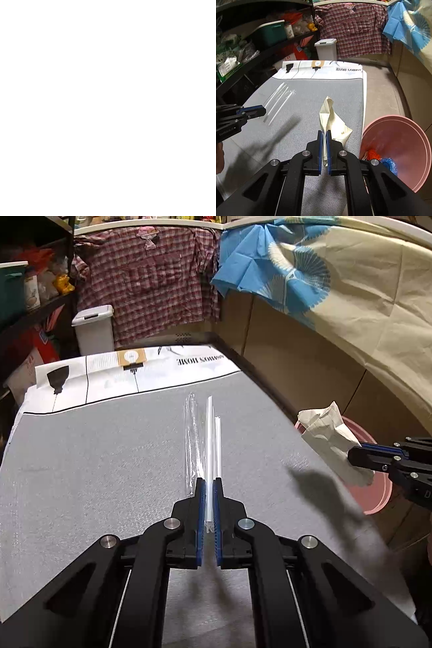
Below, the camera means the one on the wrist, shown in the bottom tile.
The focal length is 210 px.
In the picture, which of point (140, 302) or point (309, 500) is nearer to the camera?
point (309, 500)

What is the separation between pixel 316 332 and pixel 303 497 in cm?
54.6

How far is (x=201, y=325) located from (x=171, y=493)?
1.211 metres

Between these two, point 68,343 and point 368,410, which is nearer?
point 368,410

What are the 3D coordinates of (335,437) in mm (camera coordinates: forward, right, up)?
(168, 111, -5)

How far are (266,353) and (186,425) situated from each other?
0.661 m

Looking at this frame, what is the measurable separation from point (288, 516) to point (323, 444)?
8.8cm

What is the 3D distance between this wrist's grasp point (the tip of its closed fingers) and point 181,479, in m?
0.104

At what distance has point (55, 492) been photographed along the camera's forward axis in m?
0.178

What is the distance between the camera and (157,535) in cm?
7.0

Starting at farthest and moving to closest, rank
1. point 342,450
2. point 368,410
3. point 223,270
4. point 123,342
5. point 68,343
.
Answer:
point 123,342
point 68,343
point 223,270
point 368,410
point 342,450

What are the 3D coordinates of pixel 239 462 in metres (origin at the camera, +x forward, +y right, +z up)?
(0.251, 0.029, -0.038)

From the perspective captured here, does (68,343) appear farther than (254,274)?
Yes

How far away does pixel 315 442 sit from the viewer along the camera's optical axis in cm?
18.5

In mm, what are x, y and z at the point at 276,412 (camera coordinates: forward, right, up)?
(315, 97, 31)

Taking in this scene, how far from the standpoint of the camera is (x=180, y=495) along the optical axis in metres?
0.211

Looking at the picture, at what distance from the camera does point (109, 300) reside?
0.794 metres

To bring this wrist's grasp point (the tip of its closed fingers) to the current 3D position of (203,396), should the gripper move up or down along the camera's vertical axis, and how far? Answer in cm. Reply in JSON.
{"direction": "up", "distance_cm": 9.4}

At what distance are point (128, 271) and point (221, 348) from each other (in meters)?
0.756

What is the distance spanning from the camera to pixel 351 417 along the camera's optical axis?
50.2cm

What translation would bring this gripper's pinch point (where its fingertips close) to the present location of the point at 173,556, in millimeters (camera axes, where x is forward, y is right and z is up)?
(-66, -11, -11)

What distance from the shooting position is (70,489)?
0.187 metres

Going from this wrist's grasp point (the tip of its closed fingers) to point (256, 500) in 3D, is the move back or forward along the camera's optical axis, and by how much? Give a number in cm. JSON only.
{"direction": "forward", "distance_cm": 8.6}

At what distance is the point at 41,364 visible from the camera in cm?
46.2

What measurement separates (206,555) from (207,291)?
1.195 meters

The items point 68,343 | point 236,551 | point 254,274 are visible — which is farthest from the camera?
point 68,343

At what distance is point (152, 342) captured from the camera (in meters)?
1.130
